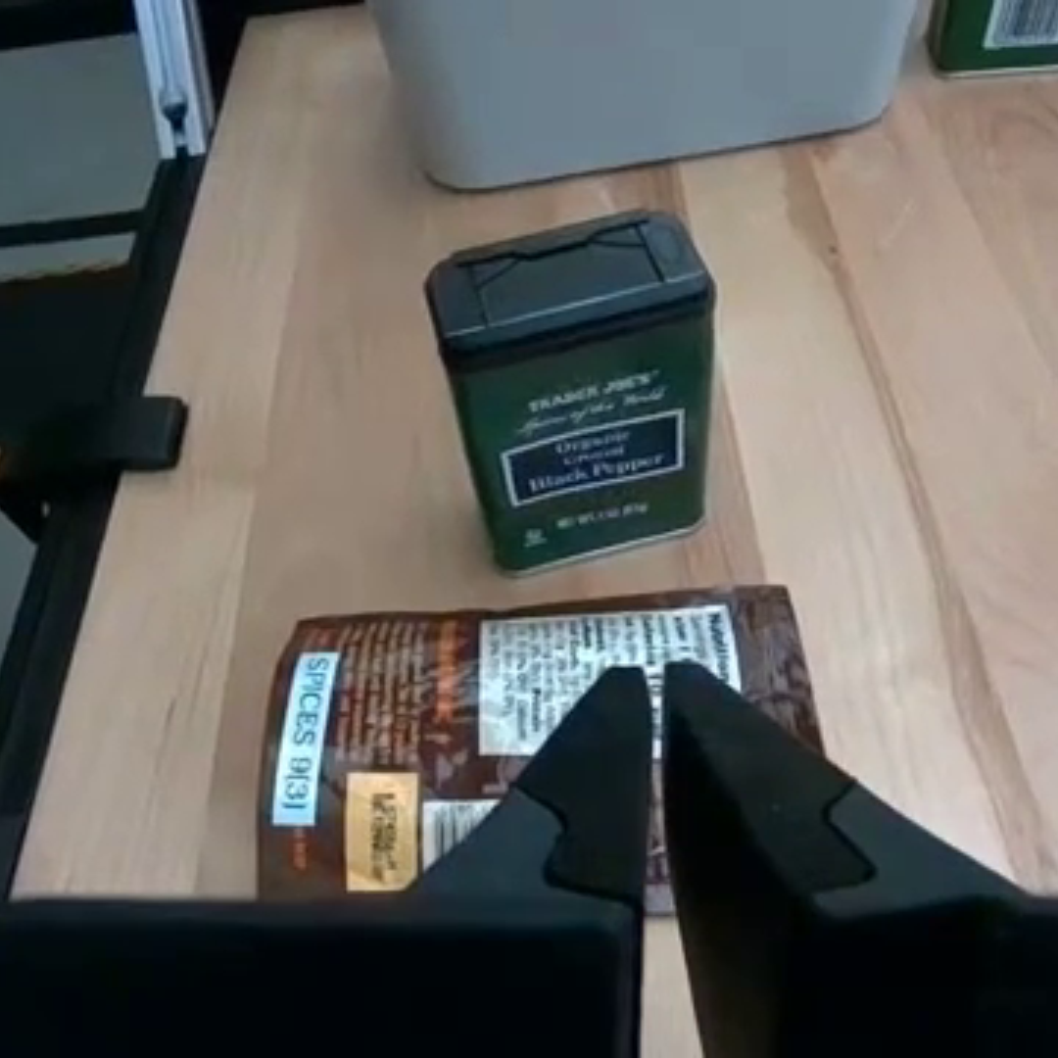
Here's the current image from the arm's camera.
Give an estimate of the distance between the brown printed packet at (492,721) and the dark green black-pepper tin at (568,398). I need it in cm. The segment joining the brown printed packet at (492,721) and the dark green black-pepper tin at (568,398) has a length of 7.4 cm.
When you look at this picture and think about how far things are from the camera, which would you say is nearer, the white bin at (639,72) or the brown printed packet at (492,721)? In this photo, of the white bin at (639,72) and the brown printed packet at (492,721), the one closer to the camera is the brown printed packet.
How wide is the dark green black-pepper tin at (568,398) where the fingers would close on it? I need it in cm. For the dark green black-pepper tin at (568,398), the width is 5.7 cm.
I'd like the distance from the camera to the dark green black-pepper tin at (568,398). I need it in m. The camera is separated from the dark green black-pepper tin at (568,398) by 0.205 m.
